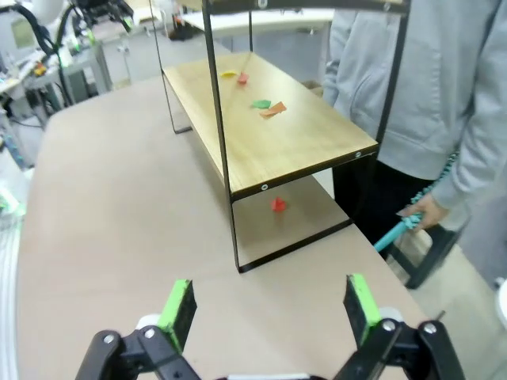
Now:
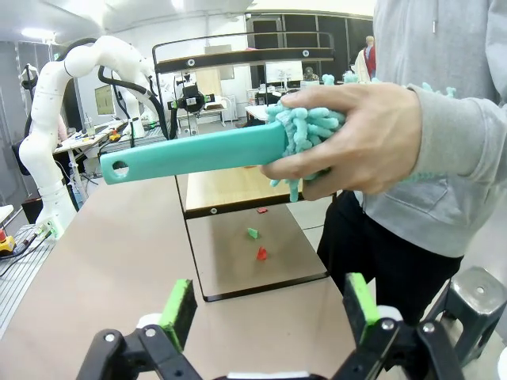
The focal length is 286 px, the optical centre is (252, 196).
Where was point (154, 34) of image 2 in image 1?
out of view
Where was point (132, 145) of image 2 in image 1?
[61, 76]
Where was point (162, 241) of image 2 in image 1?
[153, 203]
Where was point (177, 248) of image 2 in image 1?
[177, 210]
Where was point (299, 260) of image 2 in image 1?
[319, 207]
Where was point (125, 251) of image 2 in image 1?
[113, 224]
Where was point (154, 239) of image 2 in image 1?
[142, 202]
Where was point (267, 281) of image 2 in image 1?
[296, 238]
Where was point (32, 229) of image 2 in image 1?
out of view
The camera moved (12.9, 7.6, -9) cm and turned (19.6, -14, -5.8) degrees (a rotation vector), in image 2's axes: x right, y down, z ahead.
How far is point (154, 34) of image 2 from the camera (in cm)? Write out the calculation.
Match in image 1: out of view, so can't triangulate
Estimated depth ≈ 432.8 cm
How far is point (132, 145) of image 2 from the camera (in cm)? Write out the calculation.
Match in image 1: (61, 76)
Lens distortion: too large to triangulate
Estimated depth ≈ 221.7 cm
